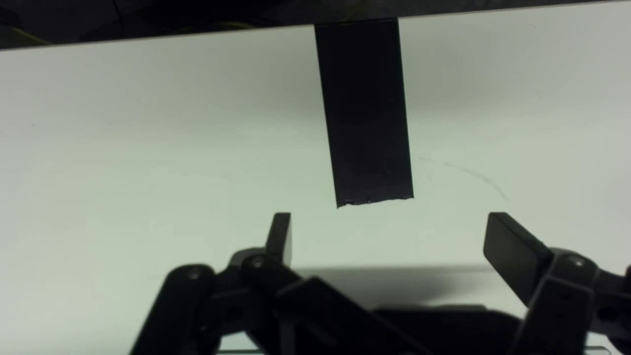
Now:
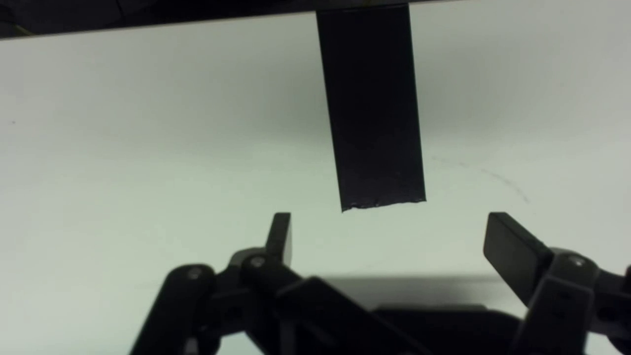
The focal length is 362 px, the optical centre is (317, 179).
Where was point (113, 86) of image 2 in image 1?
[125, 90]
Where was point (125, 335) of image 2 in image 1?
[132, 323]
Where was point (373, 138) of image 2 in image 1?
[365, 139]
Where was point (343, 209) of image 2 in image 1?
[338, 205]
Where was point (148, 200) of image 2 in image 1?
[156, 196]
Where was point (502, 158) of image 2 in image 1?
[483, 158]
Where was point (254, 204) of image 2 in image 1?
[255, 200]
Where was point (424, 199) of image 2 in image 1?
[412, 196]
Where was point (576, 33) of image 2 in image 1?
[548, 46]
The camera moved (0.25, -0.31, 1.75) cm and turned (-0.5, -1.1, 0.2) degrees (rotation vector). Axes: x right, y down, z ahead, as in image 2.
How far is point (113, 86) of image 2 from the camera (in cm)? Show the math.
Same point in image 1: (125, 90)
Lens distortion: small
Corrected for the turn = (125, 90) rotated by (0.5, 1.1, -0.2) degrees = (133, 88)
Parallax in x = 133 - 113 = 20 px
Pixels from centre = 133 - 317 = -184 px
Depth = (focal length * move right - pixels from centre * move ahead) / parallax = (362 * 0.25 - (-184) * 1.75) / 20 = (90.5 - (-322)) / 20 = 412.5 / 20 = 20.6 cm
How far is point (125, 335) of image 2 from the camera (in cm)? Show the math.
Same point in image 1: (132, 323)
Lens distortion: small
Corrected for the turn = (132, 323) rotated by (0.5, 1.1, -0.2) degrees = (142, 319)
Parallax in x = 142 - 125 = 17 px
Pixels from centre = 142 - 317 = -175 px
Depth = (focal length * move right - pixels from centre * move ahead) / parallax = (362 * 0.25 - (-175) * 1.75) / 17 = (90.5 - (-306.25)) / 17 = 396.75 / 17 = 23.3 cm
